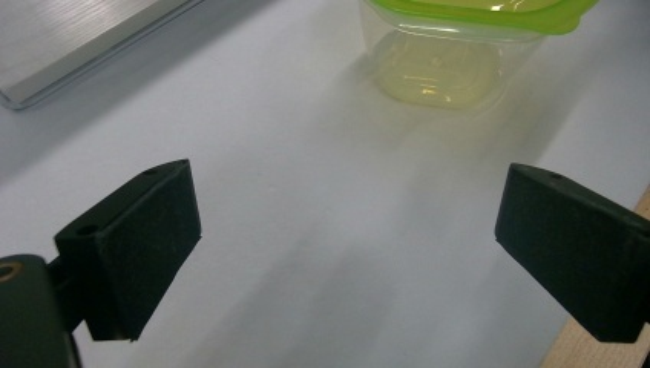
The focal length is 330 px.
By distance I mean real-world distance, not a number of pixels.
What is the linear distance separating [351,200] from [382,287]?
40 mm

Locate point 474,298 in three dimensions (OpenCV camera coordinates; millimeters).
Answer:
(57, 43, 126)

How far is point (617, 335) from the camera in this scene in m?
0.061

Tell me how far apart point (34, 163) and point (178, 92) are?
0.080 m

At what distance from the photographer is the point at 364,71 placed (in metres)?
0.189

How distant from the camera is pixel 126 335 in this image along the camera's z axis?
6.9 centimetres

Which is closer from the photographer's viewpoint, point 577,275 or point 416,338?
point 577,275

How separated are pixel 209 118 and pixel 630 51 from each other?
0.777 feet

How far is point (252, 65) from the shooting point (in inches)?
7.71

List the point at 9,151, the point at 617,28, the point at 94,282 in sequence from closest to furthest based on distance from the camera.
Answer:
the point at 94,282 → the point at 9,151 → the point at 617,28

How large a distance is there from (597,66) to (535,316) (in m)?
0.147

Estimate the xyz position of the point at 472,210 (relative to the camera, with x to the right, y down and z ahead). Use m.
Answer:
(0.064, 0.011, 0.144)

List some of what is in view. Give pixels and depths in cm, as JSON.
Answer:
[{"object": "container", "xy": [451, 46], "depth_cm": 19.5}]

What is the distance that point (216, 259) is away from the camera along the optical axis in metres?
0.139

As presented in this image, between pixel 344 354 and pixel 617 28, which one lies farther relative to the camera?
pixel 617 28

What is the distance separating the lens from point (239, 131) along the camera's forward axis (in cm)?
17.2

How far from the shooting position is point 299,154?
6.40 inches

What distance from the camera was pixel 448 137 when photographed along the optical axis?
16.3cm
